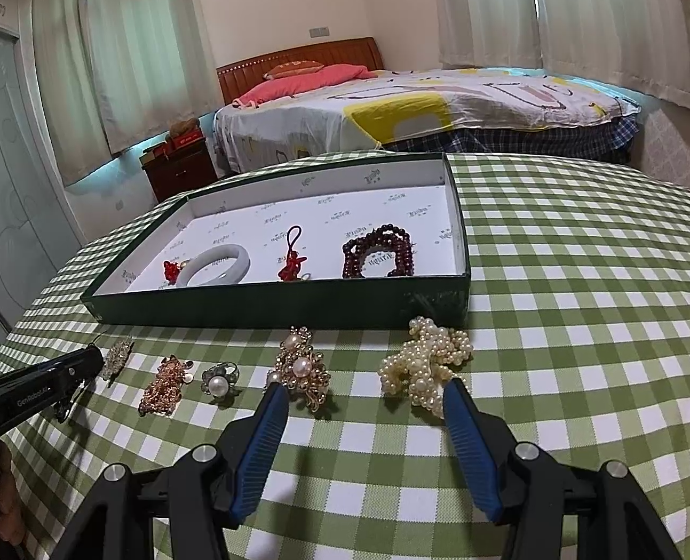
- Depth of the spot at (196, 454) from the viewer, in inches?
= 2.7
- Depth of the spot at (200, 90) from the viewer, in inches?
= 75.5
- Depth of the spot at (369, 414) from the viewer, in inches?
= 5.5
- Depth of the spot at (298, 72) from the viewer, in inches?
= 75.4
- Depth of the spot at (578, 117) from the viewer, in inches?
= 29.8
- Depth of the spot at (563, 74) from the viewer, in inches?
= 44.1
